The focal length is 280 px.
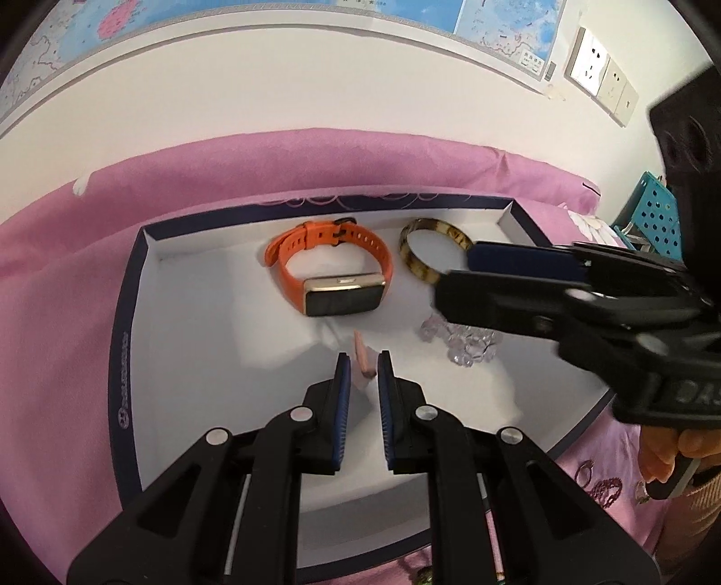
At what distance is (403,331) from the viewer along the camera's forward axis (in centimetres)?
15.2

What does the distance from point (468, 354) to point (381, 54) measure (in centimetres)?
23.5

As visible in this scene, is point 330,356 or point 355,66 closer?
point 330,356

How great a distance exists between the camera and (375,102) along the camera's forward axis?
0.666ft

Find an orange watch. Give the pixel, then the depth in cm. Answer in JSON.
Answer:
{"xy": [333, 265], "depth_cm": 17.0}

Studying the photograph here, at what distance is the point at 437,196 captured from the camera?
193mm

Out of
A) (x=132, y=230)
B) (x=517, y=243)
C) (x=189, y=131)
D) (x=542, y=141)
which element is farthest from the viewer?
(x=542, y=141)

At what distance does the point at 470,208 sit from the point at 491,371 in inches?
5.29

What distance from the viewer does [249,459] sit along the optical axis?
0.063 m

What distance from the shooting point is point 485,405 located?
0.134 meters

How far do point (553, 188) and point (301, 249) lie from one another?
38.5 centimetres

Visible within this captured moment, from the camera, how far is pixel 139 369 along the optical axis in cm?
9.9

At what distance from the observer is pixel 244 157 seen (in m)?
0.186

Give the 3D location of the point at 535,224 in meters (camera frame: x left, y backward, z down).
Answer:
(-0.150, -0.205, -0.058)

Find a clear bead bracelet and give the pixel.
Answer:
(463, 341)

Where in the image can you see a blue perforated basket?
(653, 211)

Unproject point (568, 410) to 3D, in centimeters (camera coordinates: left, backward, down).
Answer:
(-14.1, -13.8, 8.2)

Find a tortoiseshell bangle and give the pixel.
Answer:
(424, 252)

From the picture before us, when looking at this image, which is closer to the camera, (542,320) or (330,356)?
(542,320)

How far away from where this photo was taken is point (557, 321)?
0.063 meters

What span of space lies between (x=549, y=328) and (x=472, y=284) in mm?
29
